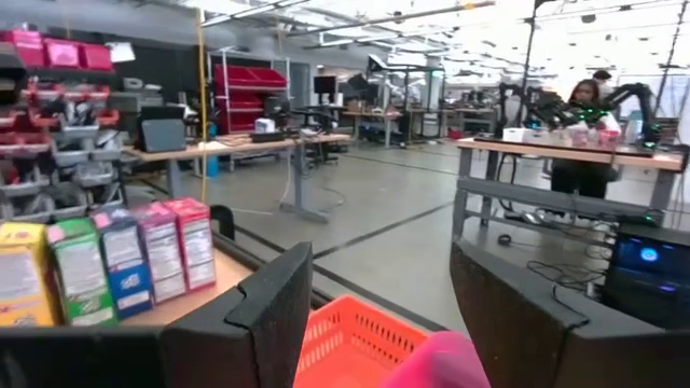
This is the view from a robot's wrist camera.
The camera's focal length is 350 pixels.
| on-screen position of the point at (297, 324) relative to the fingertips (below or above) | Below |
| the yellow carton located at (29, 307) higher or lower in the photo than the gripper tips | Lower |
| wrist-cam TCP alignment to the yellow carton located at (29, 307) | 34.5 cm left, then 18.2 cm down |
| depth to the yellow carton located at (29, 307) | 36.4 cm |
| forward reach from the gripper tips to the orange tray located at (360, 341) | 20.3 cm |
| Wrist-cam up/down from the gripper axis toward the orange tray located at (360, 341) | Down |
